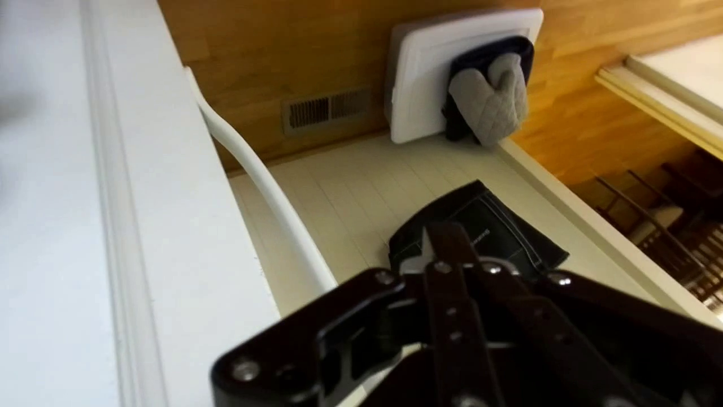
Prompt: Which of the wooden floor at (270, 51) and the slatted vent at (316, 112) is at the front, depth-wise? Reply in plain English.
Response: It looks like the wooden floor is nearer.

Prompt: Which of point (47, 170) and point (289, 48) is at the front, depth-wise? Reply in plain English.
Response: It looks like point (47, 170) is nearer.

Prompt: Which of point (74, 211) and point (337, 135) is at the front, depth-wise? Reply in plain English.
Response: It looks like point (74, 211) is nearer.

